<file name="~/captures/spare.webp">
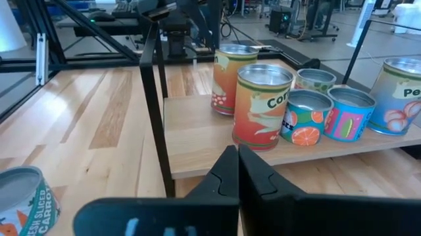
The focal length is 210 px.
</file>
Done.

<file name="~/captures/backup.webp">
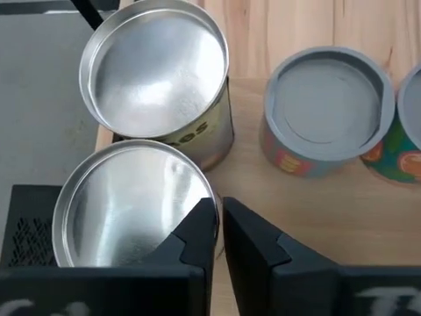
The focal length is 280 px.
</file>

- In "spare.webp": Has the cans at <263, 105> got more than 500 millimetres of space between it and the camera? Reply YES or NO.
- NO
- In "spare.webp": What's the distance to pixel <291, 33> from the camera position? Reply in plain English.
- Somewhere near 5030 millimetres.
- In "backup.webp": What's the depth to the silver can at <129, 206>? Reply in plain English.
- Estimated at 118 millimetres.
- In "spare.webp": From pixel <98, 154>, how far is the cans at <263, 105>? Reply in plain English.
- Just about 276 millimetres.
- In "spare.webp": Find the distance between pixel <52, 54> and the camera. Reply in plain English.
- 634 millimetres from the camera.
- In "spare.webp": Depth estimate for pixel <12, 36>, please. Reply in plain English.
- Estimated at 3286 millimetres.
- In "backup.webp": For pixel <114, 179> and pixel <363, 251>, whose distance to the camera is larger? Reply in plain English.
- Pixel <363, 251> is deeper.
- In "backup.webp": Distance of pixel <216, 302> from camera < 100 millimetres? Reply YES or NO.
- NO
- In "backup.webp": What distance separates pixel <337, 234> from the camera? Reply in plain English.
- Approximately 191 millimetres.
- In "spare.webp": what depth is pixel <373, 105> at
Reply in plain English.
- 288 millimetres or so.
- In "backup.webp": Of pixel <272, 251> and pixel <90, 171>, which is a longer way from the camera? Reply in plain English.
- Pixel <90, 171> is more distant.
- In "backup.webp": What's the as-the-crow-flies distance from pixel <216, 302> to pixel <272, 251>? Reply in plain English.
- It's about 144 millimetres.
